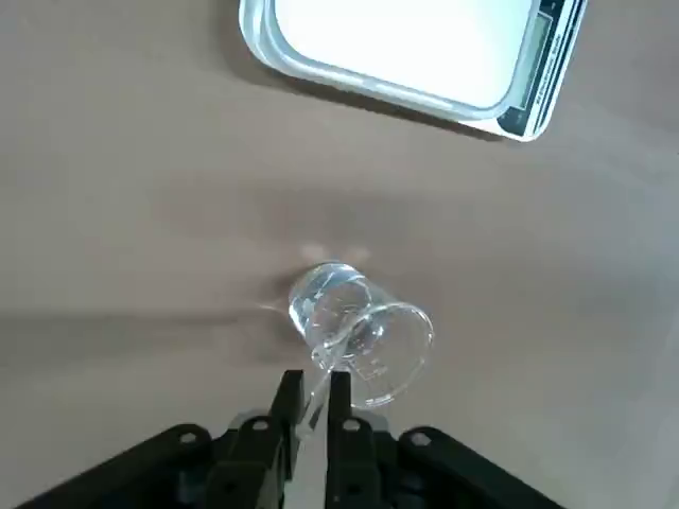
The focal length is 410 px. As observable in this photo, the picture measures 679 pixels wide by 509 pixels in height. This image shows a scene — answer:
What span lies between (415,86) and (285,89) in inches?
2.60

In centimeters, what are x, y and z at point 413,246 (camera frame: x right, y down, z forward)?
(4.8, -0.9, 27.8)

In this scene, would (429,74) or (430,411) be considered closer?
(429,74)

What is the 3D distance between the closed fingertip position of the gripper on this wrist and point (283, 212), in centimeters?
11.2

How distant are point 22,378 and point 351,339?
169 millimetres

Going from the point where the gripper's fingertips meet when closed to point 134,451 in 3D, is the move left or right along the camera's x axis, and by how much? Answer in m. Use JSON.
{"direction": "left", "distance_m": 0.042}

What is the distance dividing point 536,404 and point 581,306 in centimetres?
10.4

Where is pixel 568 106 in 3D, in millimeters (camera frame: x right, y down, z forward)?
(166, -112, 298)

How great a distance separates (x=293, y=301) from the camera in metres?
0.245

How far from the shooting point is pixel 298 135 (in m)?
0.222

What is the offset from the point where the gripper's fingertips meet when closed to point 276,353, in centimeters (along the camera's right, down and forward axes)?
(-3.2, 0.8, 10.2)

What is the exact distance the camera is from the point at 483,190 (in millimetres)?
288

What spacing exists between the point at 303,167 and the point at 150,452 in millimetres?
166

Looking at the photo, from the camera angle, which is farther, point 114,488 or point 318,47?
point 318,47

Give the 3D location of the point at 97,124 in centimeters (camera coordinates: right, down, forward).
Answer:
(-10.9, -6.1, 18.3)

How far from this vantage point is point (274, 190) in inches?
8.90

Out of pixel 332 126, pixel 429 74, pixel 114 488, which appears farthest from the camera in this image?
pixel 332 126

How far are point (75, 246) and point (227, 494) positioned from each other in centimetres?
16.6

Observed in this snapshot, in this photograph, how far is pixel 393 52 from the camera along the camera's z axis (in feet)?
0.638

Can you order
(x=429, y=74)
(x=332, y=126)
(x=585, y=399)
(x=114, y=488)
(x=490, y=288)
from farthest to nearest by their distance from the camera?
(x=585, y=399)
(x=490, y=288)
(x=332, y=126)
(x=429, y=74)
(x=114, y=488)

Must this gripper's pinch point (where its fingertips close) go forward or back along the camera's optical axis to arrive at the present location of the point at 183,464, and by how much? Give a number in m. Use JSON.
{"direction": "back", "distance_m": 0.058}

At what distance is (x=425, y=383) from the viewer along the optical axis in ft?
1.063

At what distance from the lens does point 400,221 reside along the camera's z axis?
0.877ft

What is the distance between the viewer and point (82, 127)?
18.1 centimetres

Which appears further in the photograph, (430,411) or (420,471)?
(430,411)

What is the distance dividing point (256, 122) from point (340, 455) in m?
0.170

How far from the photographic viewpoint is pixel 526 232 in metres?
0.320
